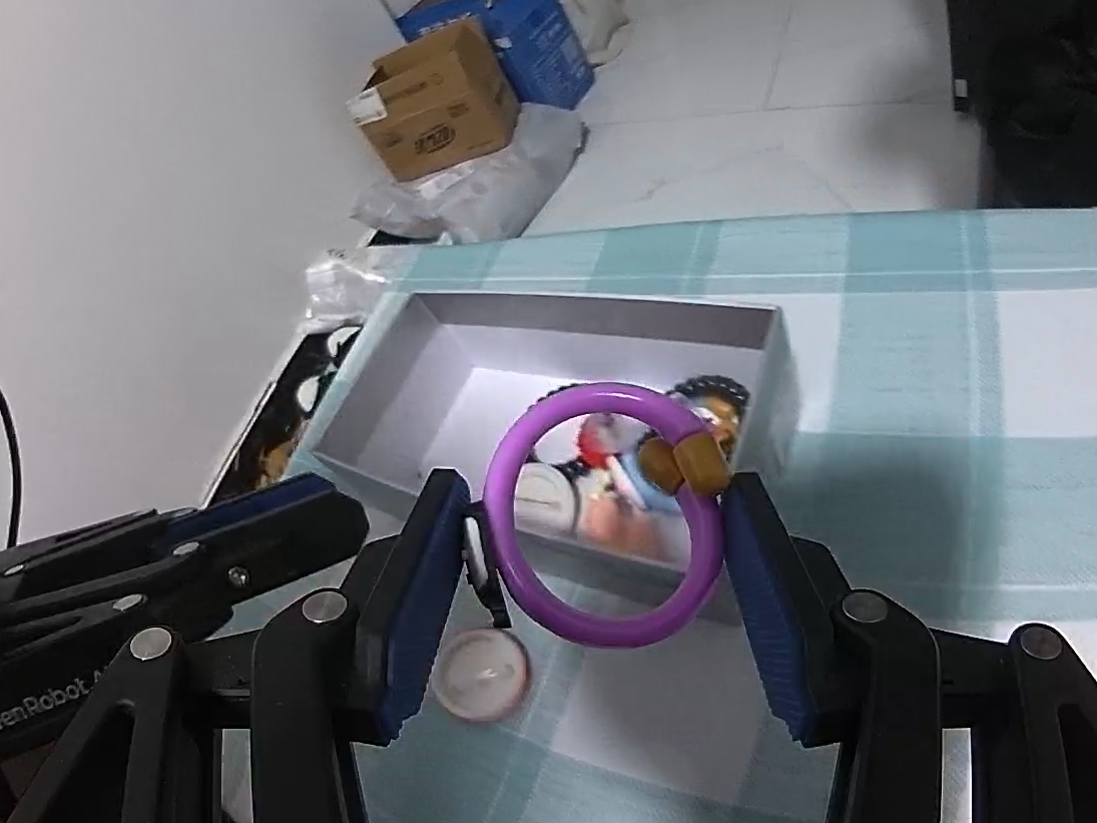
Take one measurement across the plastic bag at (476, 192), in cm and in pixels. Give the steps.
True size ≈ 41.9 cm
Edges: (398, 234), (583, 137)
Size in the image = √((583 − 398)² + (234 − 137)²) = 209 px
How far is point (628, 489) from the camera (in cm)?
23.5
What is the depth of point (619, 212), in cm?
108.8
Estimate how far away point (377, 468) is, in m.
0.276
